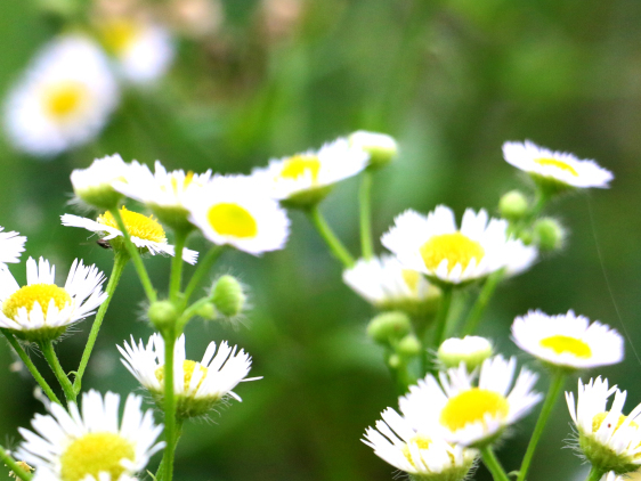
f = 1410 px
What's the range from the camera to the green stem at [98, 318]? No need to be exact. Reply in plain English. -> It's roughly 17 centimetres from the lens.
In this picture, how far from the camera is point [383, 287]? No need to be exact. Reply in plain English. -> Roughly 19 centimetres.
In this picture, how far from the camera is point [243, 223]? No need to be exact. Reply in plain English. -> I'd say 16 centimetres.
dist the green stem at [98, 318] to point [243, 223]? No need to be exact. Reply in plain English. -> They're about 2 centimetres apart.
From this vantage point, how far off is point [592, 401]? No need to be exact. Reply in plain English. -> The camera is 16 centimetres from point [592, 401].
